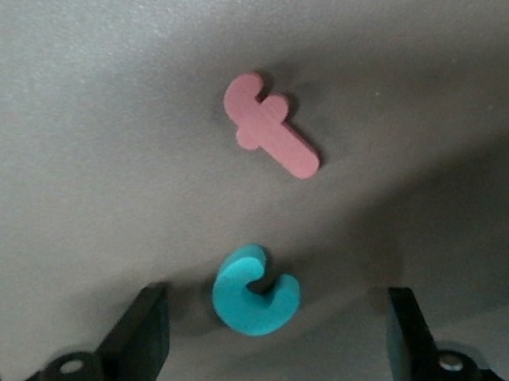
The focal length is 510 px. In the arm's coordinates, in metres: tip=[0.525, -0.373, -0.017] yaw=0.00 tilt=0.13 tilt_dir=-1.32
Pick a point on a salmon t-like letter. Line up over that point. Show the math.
Salmon t-like letter: pixel (270, 125)
Spot straight below the gripper: (277, 308)
Error right in the picture: about 0.001 m
Error up in the picture: about 0.065 m
Picture right, in the arm's axes = (cos(yaw), sin(yaw)) = (cos(0.00), sin(0.00)) = (1.000, 0.000)
Picture up, in the arm's axes = (-sin(yaw), cos(yaw)) = (0.000, 1.000)
Move = error right * picture right + error up * picture up = 0.001 * (1.000, 0.000) + 0.065 * (0.000, 1.000) = (0.001, 0.065) m
Goal = tip + move = (0.525, -0.373) + (0.001, 0.065) = (0.526, -0.308) m
Length of the move = sqrt(0.001^2 + 0.065^2) = 0.065 m
Lined up to begin with (within 0.02 m)? 0.065 >= 0.02, so no
